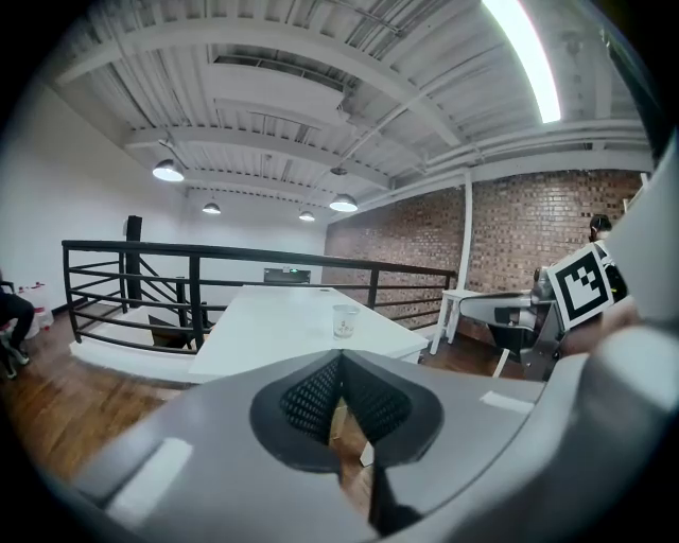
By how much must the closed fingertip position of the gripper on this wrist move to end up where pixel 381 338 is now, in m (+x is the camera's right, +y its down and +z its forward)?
(0.115, 0.151, 0.334)

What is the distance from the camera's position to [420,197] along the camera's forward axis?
2.72 meters

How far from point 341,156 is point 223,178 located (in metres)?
3.25

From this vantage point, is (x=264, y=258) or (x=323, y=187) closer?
(x=264, y=258)

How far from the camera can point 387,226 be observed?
348.3 cm

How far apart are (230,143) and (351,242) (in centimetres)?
380.6

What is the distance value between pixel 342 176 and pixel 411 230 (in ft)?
7.03

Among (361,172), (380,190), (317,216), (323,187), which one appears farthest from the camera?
(317,216)

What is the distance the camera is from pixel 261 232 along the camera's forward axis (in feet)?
17.72

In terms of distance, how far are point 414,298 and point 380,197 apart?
7.832ft

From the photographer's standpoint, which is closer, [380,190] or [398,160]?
[398,160]

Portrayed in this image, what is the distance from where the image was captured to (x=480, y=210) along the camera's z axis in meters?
1.80

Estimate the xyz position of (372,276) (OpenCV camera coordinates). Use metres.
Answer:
(0.300, 0.058, 1.432)

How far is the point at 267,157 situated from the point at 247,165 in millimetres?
831

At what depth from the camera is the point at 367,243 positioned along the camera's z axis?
411.1cm

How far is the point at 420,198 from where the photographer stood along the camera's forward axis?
2731 mm

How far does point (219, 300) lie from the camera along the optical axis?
479.6 centimetres

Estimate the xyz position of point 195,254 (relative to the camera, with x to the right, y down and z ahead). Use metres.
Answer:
(-0.910, -0.101, 0.809)

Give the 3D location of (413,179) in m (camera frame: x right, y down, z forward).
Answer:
(1.495, -1.845, 2.851)

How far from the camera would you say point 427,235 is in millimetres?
2612

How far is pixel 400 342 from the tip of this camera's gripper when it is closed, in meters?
0.40

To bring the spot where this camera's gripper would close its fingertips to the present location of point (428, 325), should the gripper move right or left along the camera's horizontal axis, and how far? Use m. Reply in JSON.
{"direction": "right", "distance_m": 1.215}

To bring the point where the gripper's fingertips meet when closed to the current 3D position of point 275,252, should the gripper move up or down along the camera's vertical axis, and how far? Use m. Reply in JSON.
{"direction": "up", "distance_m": 0.169}

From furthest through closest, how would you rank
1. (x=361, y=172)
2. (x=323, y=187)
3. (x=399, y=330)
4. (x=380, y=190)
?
1. (x=323, y=187)
2. (x=380, y=190)
3. (x=361, y=172)
4. (x=399, y=330)

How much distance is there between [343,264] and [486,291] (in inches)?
80.88

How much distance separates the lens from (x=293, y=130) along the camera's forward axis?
2.10 metres
